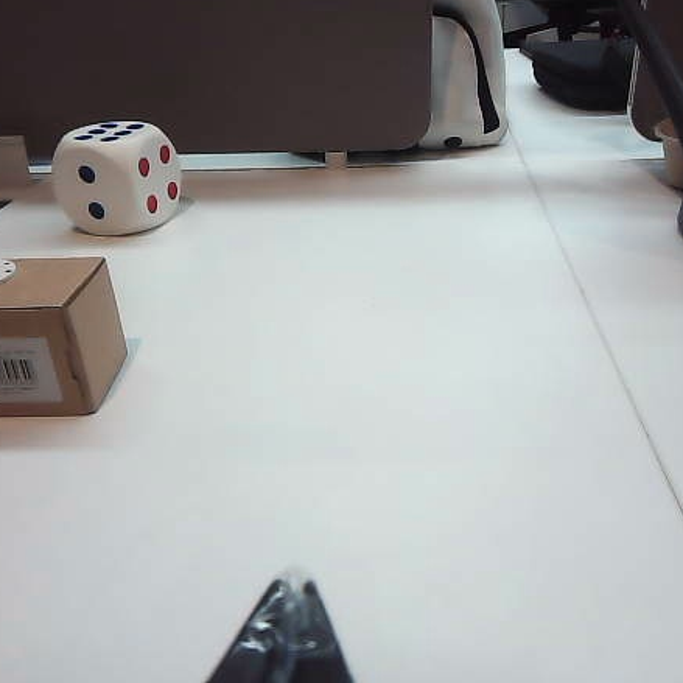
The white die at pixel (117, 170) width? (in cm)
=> Approximately 10.6 cm.
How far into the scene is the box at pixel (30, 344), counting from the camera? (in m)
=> It's 0.371 m away.
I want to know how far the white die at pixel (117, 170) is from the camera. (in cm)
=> 58.8 cm or so.
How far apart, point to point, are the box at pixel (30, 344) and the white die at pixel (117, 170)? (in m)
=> They're about 0.256 m apart.
